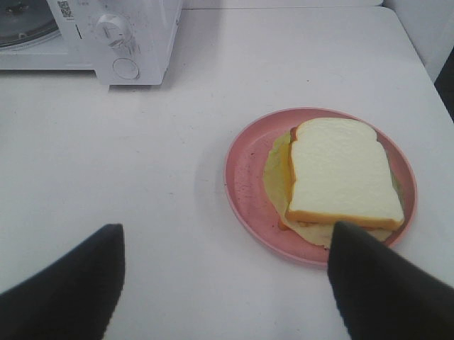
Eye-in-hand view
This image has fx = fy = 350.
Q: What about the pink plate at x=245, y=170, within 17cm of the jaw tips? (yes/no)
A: no
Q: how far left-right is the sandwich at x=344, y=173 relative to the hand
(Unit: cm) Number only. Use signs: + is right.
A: 12.7
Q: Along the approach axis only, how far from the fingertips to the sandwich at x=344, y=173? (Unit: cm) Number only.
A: 23.4
